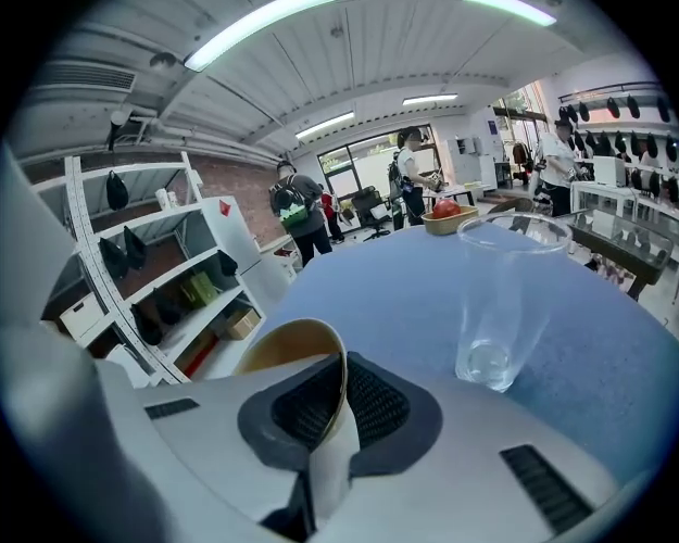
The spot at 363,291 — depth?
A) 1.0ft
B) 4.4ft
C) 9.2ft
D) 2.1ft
A

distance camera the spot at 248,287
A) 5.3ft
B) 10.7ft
A

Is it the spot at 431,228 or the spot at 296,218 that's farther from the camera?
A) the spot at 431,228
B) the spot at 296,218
B

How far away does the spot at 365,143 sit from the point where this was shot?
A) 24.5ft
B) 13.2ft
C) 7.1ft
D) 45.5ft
B

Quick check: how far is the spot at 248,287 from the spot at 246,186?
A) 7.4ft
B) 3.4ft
A

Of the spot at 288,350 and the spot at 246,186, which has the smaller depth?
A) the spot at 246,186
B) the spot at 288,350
B

